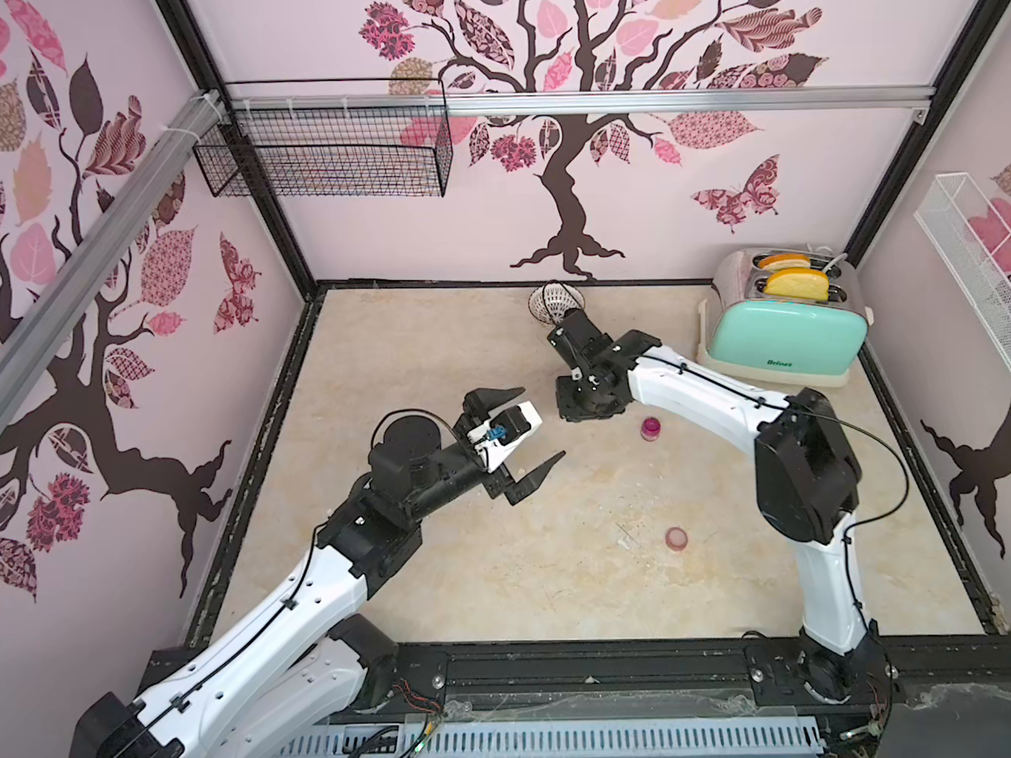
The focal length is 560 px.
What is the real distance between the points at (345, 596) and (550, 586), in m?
0.401
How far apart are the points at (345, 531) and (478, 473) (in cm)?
15.2
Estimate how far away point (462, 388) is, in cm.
106.9
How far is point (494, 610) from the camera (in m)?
0.820
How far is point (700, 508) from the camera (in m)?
0.913
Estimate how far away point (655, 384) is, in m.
0.637
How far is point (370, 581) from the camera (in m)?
0.537
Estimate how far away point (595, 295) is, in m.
1.230
